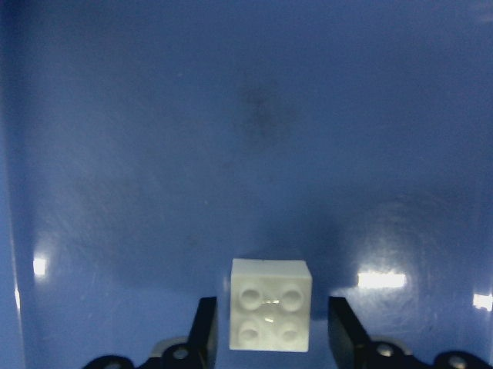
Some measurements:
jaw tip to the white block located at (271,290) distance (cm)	2.4
